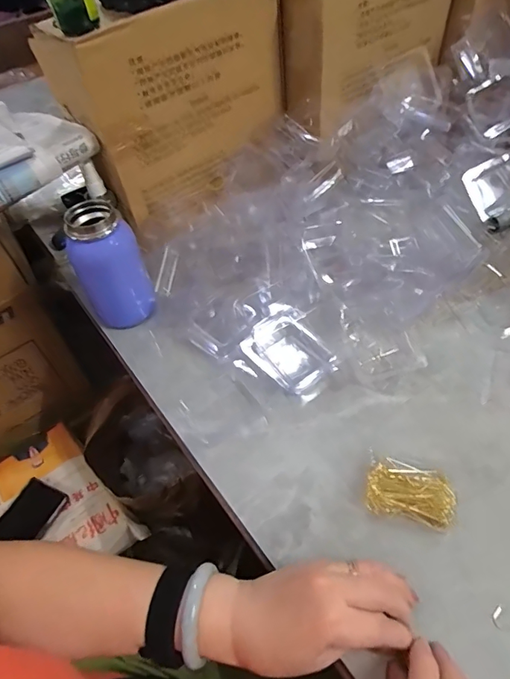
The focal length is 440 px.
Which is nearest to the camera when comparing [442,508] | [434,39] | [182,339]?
[442,508]

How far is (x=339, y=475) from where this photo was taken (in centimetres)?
41.2

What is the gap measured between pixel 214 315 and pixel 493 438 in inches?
12.66

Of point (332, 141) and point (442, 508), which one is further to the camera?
point (332, 141)

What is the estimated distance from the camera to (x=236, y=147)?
0.652 meters

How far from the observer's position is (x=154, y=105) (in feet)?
1.762

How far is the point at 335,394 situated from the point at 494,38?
627mm

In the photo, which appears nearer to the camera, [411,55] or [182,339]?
[182,339]

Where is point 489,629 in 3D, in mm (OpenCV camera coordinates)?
(170, 211, 322)

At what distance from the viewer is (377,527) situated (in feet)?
1.237

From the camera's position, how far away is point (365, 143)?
0.641m

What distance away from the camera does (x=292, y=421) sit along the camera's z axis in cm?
45.5

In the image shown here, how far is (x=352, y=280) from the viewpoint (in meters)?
0.548

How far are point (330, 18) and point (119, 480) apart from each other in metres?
0.797

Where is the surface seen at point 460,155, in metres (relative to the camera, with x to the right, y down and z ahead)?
(0.298, -0.268, 0.643)

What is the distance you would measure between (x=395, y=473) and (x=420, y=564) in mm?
73

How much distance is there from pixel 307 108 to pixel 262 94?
0.216 ft

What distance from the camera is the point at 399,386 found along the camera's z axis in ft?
1.533

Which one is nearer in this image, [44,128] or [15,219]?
[44,128]

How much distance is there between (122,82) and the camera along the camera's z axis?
0.498 m

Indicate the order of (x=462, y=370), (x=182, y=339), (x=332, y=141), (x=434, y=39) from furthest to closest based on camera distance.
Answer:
1. (x=434, y=39)
2. (x=332, y=141)
3. (x=182, y=339)
4. (x=462, y=370)

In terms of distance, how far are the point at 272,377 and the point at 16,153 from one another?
37.4 centimetres

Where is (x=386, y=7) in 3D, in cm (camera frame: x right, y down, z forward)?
(17.9, -45.2, 60.3)
